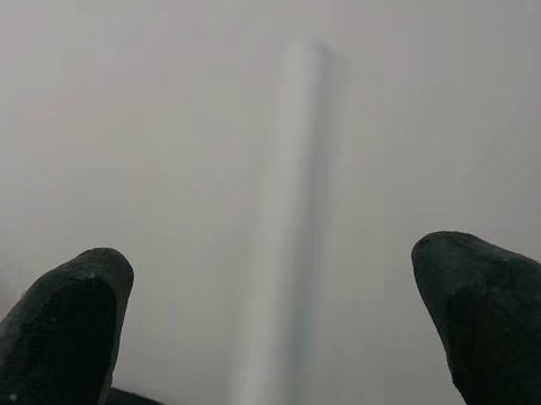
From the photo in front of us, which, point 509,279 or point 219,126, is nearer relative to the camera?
point 509,279

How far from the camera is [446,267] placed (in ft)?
0.289

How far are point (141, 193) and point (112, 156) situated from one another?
0.085 metres

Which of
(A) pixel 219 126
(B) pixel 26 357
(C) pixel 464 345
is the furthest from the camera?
(A) pixel 219 126

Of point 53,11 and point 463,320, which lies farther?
point 53,11

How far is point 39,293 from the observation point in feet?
0.228

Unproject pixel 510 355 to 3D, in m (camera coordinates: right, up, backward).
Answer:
(0.035, -0.023, -0.068)

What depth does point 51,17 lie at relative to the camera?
78.6 cm

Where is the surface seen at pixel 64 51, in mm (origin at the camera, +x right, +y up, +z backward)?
(-365, 268, -787)

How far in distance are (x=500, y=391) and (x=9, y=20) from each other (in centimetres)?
97.2

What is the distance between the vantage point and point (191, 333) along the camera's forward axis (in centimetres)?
78.9

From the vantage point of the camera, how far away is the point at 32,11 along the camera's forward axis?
794 millimetres

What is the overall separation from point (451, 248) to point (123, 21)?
793 millimetres

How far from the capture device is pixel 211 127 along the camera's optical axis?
0.740m

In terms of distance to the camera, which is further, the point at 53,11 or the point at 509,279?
the point at 53,11

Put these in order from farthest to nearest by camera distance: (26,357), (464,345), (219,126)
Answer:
(219,126)
(464,345)
(26,357)

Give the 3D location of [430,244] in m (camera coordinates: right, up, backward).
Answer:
(0.034, -0.009, -0.097)

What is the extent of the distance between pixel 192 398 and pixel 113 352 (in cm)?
79.5

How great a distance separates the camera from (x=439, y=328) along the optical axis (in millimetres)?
89

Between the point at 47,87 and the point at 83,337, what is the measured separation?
85.7 cm

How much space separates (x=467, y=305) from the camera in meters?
0.078

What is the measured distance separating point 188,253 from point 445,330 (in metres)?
0.716

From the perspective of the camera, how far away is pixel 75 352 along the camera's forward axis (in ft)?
0.222
